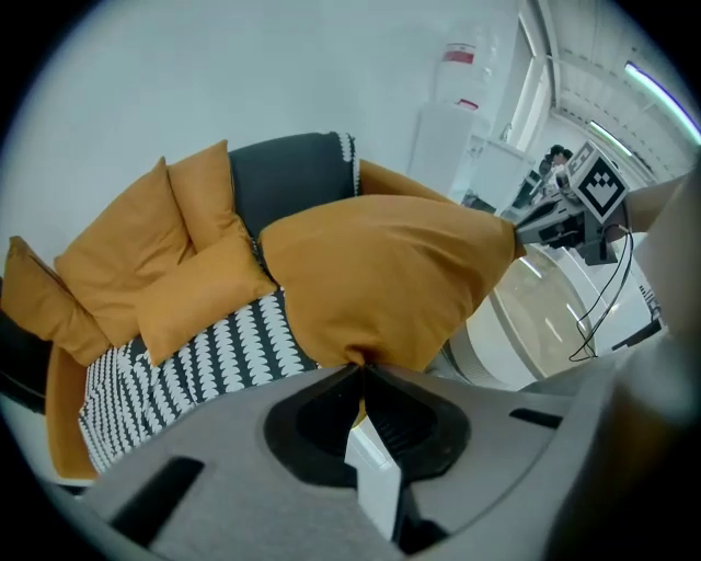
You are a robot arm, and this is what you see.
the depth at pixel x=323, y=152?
roughly 50.1 centimeters
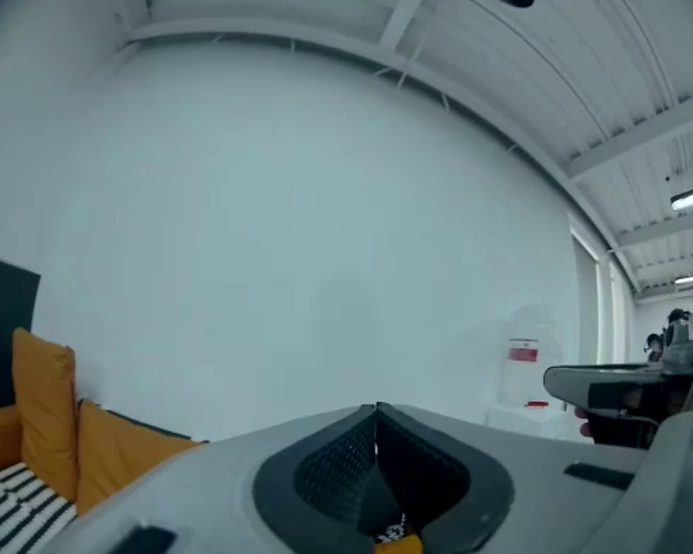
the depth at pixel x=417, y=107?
roughly 118.7 centimeters
